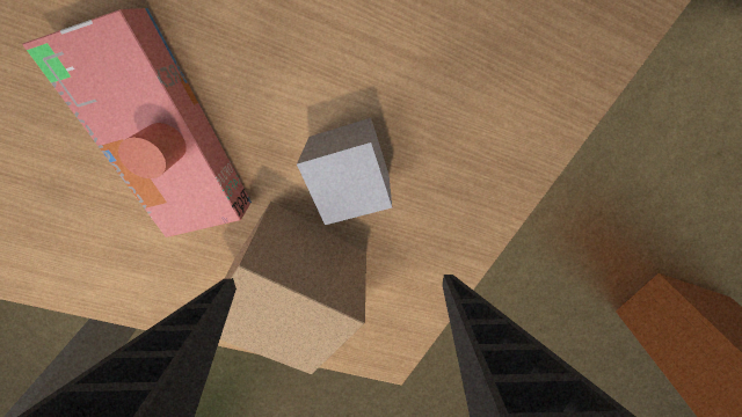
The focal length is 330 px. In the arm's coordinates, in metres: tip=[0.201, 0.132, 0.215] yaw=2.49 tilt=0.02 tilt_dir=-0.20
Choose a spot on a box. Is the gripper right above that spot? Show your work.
Box: at (295, 291)
Where the gripper would land: (358, 113)
Offset right in the image: about -0.049 m
Offset up in the image: about -0.113 m
Image right, in the arm's axes = (cos(yaw), sin(yaw)) = (cos(2.49), sin(2.49)) = (-0.795, 0.606)
Image up, in the arm's axes = (-sin(yaw), cos(yaw)) = (-0.606, -0.795)
Move = offset right * image right + offset up * image up = -0.049 * (-0.795, 0.606) + (-0.113) * (-0.606, -0.795) = (0.107, 0.060) m
Target = tip + move = (0.201, 0.132) + (0.107, 0.060) = (0.308, 0.192) m
Length of the move = sqrt(0.107^2 + 0.060^2) = 0.123 m
Lined up (within 0.02 m)? 0.123 >= 0.02, so no
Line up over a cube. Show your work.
Cube: at (346, 172)
Where the gripper would land: (358, 113)
Offset right in the image: about -0.008 m
Offset up in the image: about -0.027 m
Image right, in the arm's axes = (cos(yaw), sin(yaw)) = (cos(2.49), sin(2.49)) = (-0.795, 0.606)
Image up, in the arm's axes = (-sin(yaw), cos(yaw)) = (-0.606, -0.795)
Move = offset right * image right + offset up * image up = -0.008 * (-0.795, 0.606) + (-0.027) * (-0.606, -0.795) = (0.023, 0.017) m
Target = tip + move = (0.201, 0.132) + (0.023, 0.017) = (0.224, 0.149) m
Length of the move = sqrt(0.023^2 + 0.017^2) = 0.029 m
Lined up before moving (within 0.02 m)? 0.029 >= 0.02, so no
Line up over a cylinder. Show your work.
Cylinder: at (152, 151)
Where the gripper would land: (358, 113)
Offset right in the image: about -0.141 m
Offset up in the image: about -0.007 m
Image right, in the arm's axes = (cos(yaw), sin(yaw)) = (cos(2.49), sin(2.49)) = (-0.795, 0.606)
Image up, in the arm's axes = (-sin(yaw), cos(yaw)) = (-0.606, -0.795)
Move = offset right * image right + offset up * image up = -0.141 * (-0.795, 0.606) + (-0.007) * (-0.606, -0.795) = (0.116, -0.080) m
Target = tip + move = (0.201, 0.132) + (0.116, -0.080) = (0.317, 0.052) m
Length of the move = sqrt(0.116^2 + (-0.080)^2) = 0.141 m
Lined up before moving (within 0.02 m)? 0.141 >= 0.02, so no
